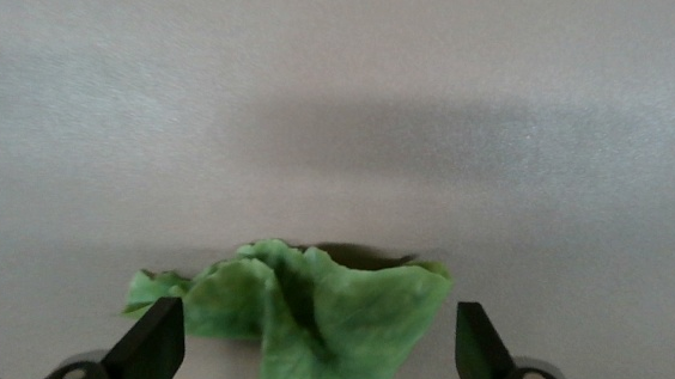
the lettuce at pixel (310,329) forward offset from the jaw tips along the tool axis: 1.0 cm
